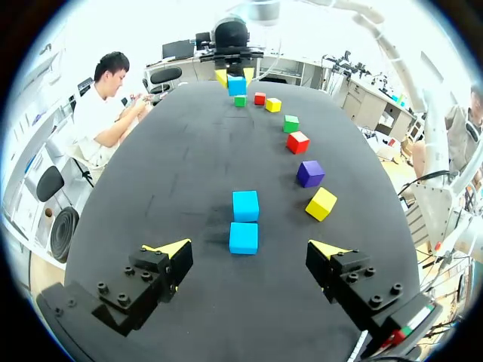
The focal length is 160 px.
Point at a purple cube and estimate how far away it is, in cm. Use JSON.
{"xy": [311, 173], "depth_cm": 22.9}
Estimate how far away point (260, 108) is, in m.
0.416
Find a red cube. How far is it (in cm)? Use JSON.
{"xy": [297, 141], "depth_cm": 27.9}
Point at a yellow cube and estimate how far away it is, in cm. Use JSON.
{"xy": [319, 207], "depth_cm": 19.8}
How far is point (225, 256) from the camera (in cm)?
18.0
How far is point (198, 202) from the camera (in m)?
0.225
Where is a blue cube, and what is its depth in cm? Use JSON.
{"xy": [244, 234], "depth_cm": 17.1}
